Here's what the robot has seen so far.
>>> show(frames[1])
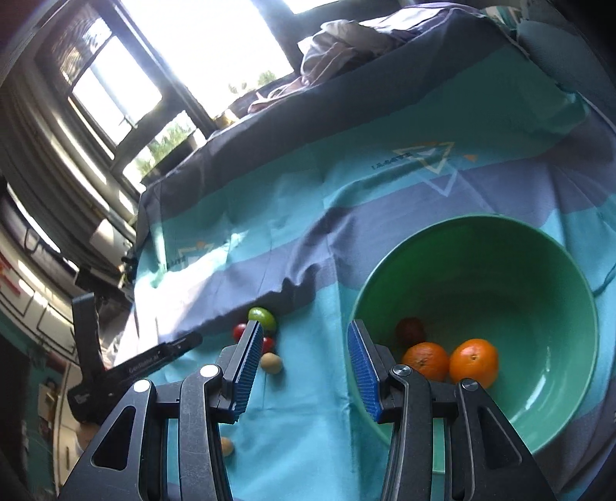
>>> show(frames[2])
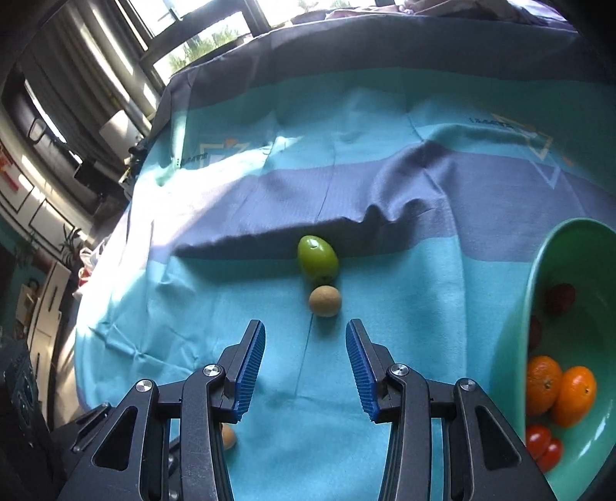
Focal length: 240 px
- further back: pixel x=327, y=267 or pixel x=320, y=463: pixel x=327, y=267
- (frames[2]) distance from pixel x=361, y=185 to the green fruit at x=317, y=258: 3.9 inches
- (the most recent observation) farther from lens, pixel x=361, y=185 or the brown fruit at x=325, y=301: pixel x=361, y=185
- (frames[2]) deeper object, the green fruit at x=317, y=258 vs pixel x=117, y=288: pixel x=117, y=288
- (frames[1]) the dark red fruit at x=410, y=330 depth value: 8.0 inches
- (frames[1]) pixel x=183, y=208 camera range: 23.6 inches
